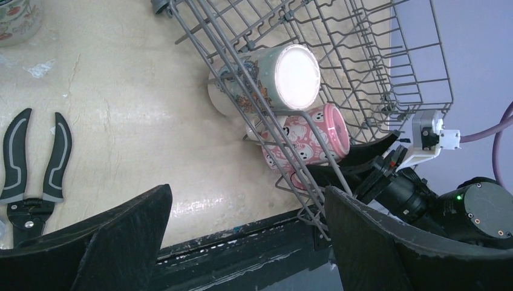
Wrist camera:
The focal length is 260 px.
Prompt: To touch the pink mug at (308, 142) and then the floral cup at (15, 18), should the gripper travel to the left or right?
Response: Left

Prompt: If the image were flipped horizontally, which would be further left, the floral cup at (15, 18) or the cream mug at (272, 79)?
Response: The cream mug

Prompt: Would the camera flash's light be weaker by the time it reached the pink mug at (308, 142) than at the floral cup at (15, 18)?
Response: Yes

